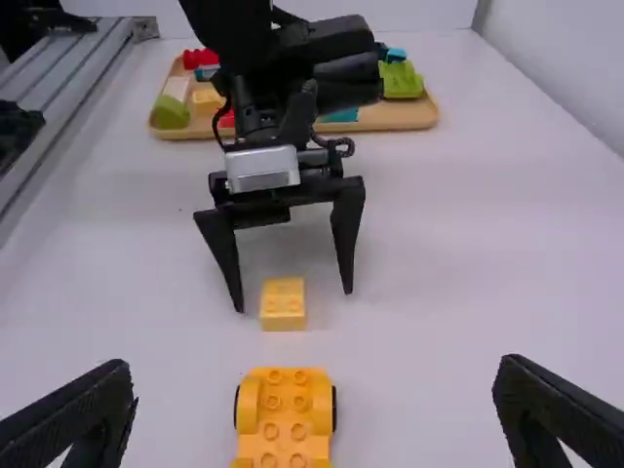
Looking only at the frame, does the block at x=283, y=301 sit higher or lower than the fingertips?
higher

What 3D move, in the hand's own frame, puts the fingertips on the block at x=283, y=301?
left: 24 mm, down: 92 mm, forward: 163 mm

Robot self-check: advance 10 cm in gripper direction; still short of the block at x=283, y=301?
yep

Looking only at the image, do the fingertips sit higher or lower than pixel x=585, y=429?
higher

